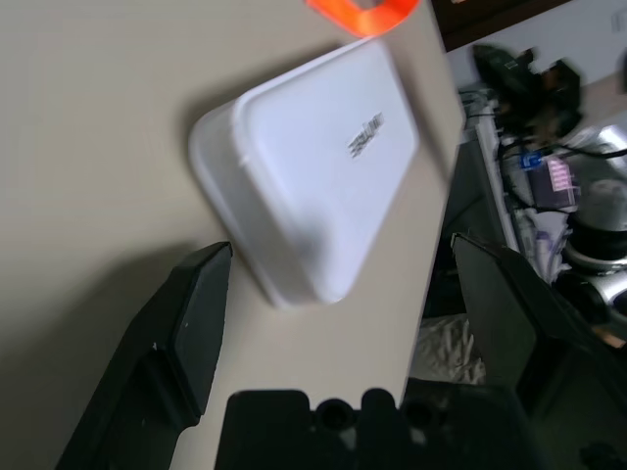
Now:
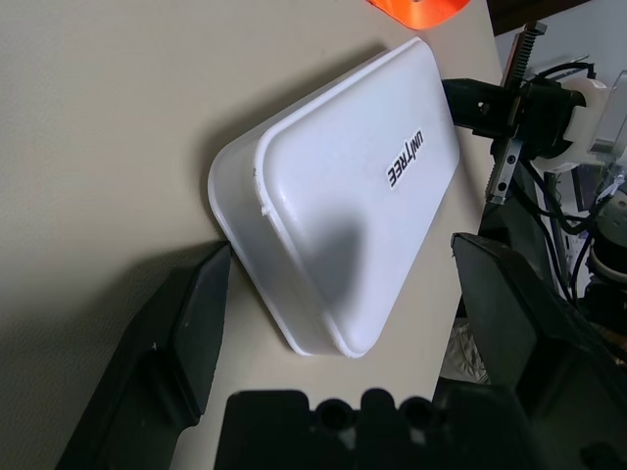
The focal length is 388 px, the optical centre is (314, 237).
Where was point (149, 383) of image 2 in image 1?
on the gripper
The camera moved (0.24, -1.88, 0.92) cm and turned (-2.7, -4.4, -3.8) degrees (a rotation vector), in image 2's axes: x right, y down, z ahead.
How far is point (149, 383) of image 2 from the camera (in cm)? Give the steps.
In image 1: it moves with the camera, so can't triangulate
Depth ≈ 7.7 cm
